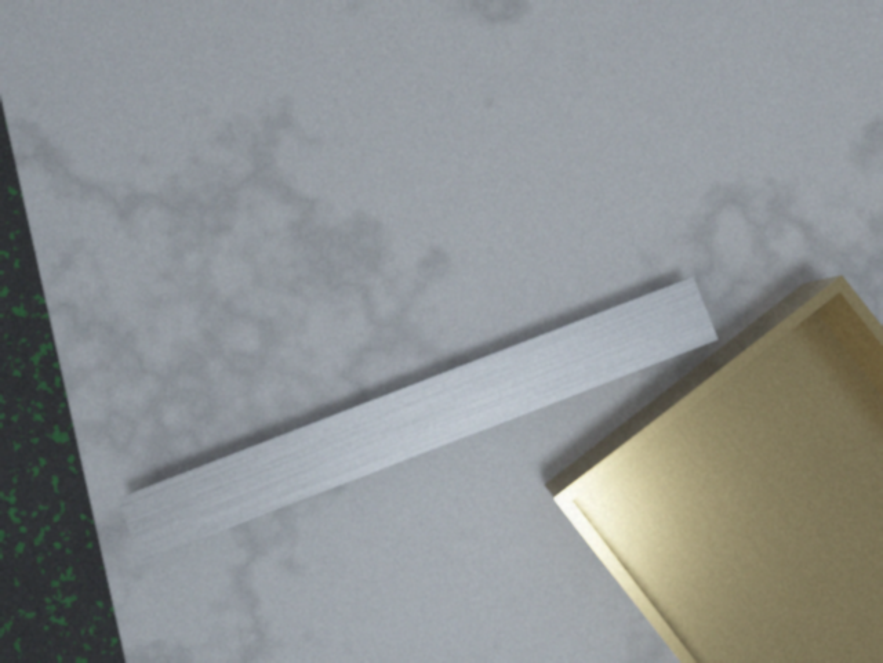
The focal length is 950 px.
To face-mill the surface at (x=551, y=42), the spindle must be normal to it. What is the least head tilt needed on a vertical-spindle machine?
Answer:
0 degrees.
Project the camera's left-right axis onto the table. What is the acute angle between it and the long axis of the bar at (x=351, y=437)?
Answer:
21 degrees.
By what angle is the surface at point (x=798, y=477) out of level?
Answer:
0 degrees.
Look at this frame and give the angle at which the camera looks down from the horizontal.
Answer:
88 degrees.
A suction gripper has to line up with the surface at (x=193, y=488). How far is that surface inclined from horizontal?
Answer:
0 degrees.
